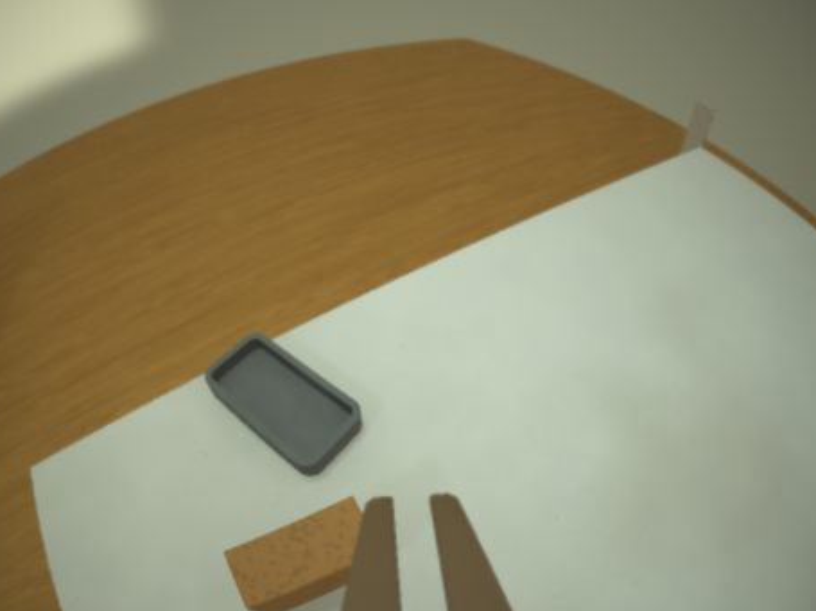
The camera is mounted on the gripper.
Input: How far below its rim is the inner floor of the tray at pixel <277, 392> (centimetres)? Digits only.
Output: 1.1
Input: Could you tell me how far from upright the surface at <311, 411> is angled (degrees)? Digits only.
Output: 90
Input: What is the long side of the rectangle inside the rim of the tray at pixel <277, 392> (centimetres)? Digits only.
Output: 9.1
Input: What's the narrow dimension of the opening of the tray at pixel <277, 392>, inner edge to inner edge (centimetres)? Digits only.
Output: 4.2
